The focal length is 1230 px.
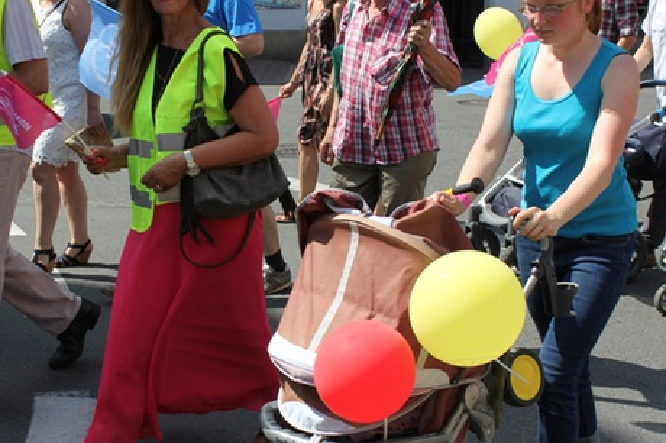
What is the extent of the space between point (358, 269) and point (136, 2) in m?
1.60

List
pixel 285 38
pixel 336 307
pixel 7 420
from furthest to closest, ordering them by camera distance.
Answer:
pixel 285 38
pixel 7 420
pixel 336 307

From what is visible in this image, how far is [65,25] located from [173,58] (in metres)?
3.02

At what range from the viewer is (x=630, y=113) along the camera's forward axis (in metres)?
3.71

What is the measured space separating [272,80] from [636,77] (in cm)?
1475

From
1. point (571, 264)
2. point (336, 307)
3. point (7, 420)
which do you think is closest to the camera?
point (336, 307)

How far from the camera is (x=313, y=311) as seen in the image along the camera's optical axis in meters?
3.30

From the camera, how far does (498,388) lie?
343 cm

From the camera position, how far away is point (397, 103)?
18.2ft

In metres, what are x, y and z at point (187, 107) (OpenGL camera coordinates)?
(-0.50, 0.39, -4.19)

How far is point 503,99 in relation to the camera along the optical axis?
4035 millimetres

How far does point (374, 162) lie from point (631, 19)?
105 inches

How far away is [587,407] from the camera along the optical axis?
167 inches

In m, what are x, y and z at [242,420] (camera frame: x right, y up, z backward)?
(-0.38, -0.84, -5.16)

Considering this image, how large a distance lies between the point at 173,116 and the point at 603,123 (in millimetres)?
1443

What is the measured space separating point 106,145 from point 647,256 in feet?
13.5

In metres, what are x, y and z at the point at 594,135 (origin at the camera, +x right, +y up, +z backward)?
(0.78, 0.26, -3.71)

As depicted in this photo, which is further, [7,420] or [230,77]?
[7,420]

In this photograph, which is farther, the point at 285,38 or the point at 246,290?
the point at 285,38

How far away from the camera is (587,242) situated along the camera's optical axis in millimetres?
3901

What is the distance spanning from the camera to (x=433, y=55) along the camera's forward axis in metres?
5.19

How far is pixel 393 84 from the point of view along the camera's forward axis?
541 cm

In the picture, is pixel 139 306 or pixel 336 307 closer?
pixel 336 307
